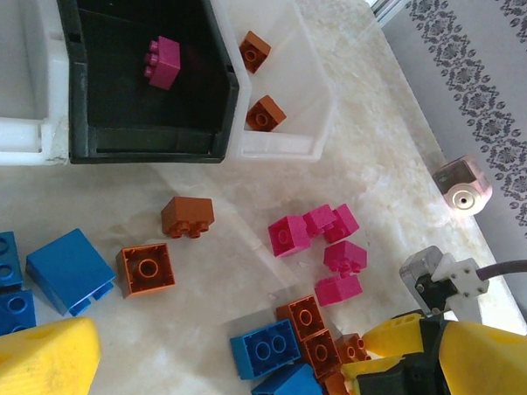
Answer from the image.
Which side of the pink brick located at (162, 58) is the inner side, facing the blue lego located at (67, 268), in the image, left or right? left
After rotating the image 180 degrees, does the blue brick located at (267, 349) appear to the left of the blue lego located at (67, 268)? yes
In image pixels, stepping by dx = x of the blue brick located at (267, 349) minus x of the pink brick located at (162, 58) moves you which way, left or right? right
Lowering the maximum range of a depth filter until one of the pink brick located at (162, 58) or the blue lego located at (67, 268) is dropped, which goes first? the pink brick
